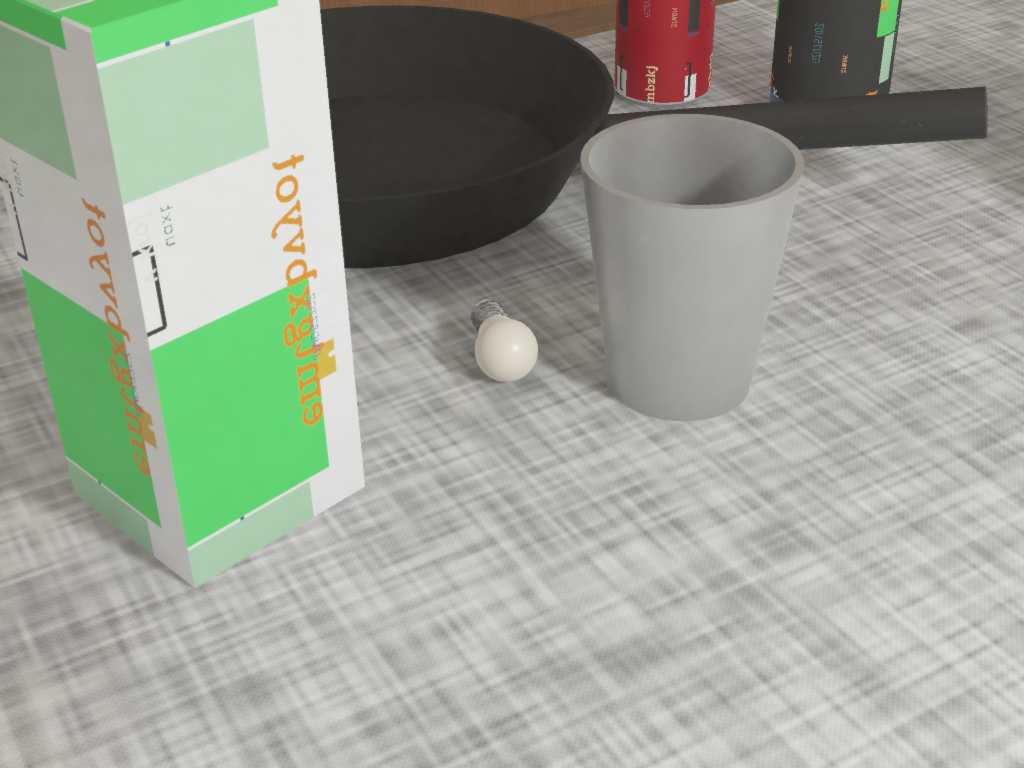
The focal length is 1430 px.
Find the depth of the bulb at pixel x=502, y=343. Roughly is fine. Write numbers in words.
Five hundred forty-five millimetres
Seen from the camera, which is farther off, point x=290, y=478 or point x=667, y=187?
Point x=667, y=187
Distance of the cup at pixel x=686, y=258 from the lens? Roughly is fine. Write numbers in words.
Four hundred eighty-seven millimetres
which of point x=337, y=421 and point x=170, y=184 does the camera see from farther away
Point x=337, y=421
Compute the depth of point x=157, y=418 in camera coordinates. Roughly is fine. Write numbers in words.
Four hundred twenty-eight millimetres
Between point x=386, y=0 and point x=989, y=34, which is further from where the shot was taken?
Point x=386, y=0
